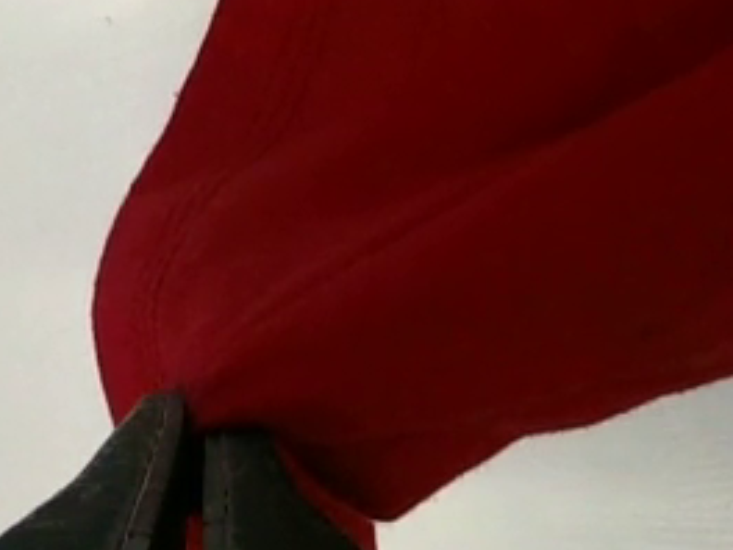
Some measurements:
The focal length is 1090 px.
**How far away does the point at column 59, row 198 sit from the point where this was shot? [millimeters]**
279 millimeters

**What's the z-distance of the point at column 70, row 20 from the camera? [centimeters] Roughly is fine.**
25 centimeters

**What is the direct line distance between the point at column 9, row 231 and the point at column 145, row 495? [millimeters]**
209 millimeters

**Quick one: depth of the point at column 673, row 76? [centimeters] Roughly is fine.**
19 centimeters

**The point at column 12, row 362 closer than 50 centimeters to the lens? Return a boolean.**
True

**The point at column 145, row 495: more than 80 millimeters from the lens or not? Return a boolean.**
True

